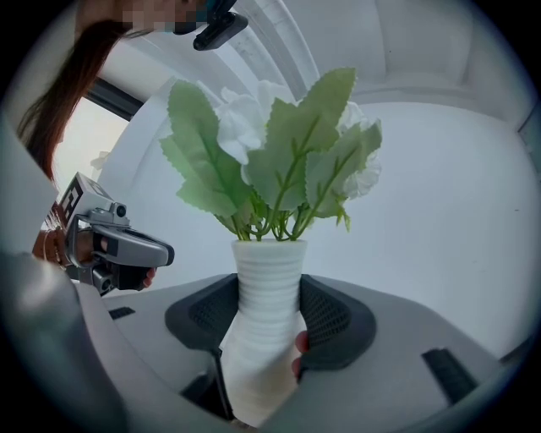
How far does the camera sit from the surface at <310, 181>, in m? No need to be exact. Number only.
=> 0.06
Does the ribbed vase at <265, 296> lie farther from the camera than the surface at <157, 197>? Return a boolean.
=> False
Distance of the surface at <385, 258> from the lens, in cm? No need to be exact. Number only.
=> 31
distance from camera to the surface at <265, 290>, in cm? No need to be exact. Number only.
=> 8
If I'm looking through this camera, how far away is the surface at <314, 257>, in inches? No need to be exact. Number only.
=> 20
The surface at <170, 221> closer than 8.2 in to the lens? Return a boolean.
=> False
